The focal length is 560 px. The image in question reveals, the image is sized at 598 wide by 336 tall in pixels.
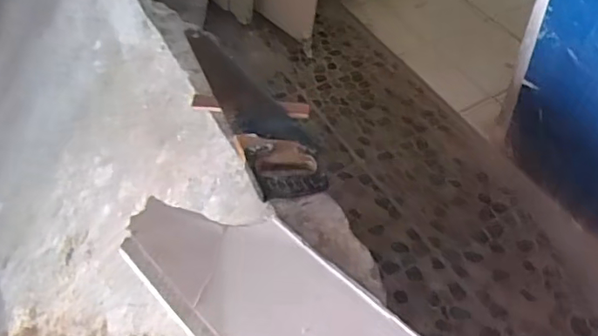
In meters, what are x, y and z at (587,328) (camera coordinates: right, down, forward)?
(0.616, 0.343, 1.203)

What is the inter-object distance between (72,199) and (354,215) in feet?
2.20

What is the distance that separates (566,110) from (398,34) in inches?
32.08

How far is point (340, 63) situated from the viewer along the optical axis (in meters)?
1.83

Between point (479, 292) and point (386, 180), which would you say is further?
point (386, 180)

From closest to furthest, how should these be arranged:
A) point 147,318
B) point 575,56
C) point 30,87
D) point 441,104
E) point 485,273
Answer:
1. point 147,318
2. point 575,56
3. point 485,273
4. point 30,87
5. point 441,104

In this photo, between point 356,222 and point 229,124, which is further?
point 356,222

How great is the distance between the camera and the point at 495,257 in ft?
4.34

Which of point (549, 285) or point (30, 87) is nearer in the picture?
point (549, 285)

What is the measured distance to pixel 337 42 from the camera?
6.284 ft

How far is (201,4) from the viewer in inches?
72.49

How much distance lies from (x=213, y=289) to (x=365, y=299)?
20.4 cm

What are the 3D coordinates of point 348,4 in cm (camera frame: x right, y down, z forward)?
(17.6, -58.4, 201.5)

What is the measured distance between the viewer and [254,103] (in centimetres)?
103.5

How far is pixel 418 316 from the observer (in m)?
1.24

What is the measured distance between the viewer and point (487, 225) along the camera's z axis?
1.39m

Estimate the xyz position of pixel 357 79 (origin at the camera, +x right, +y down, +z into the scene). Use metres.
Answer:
(0.185, -0.278, 1.771)

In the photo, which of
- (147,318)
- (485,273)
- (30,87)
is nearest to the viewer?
(147,318)

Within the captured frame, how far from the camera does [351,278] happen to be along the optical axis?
0.78 m

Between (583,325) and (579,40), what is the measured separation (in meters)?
0.60

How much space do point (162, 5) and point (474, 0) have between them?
43.62 inches

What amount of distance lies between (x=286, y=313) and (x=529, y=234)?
2.727 feet

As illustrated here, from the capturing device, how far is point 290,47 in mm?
1863
